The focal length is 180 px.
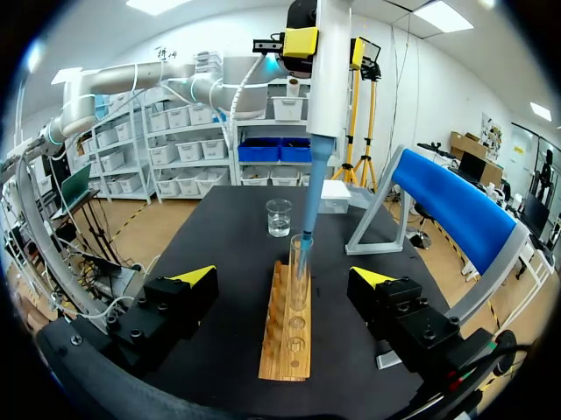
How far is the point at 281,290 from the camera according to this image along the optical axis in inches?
12.83

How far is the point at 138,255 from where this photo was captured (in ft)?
4.29

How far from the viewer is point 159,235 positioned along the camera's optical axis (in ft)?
5.18

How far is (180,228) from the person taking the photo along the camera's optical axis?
1.651 ft

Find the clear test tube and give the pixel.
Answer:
(299, 280)

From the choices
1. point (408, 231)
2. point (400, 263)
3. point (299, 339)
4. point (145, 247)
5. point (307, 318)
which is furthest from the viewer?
point (408, 231)

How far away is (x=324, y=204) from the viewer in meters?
0.57

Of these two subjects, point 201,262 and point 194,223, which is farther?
point 194,223

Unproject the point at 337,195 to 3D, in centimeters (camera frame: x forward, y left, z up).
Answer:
(56.0, -16.4, 2.9)

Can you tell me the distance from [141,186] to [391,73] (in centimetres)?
407.5

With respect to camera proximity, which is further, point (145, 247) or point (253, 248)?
point (145, 247)

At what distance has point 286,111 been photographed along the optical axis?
5.115 ft

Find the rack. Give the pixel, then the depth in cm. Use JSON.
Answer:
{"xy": [287, 336], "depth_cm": 18.3}

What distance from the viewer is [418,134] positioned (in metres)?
2.09

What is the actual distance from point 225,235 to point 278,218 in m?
0.16

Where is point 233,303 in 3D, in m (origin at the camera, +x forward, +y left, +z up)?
(0.308, 0.097, -0.188)

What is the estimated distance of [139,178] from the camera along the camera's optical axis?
90.58 inches

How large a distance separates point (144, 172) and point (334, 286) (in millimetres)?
2951

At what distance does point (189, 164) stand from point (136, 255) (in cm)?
117.6
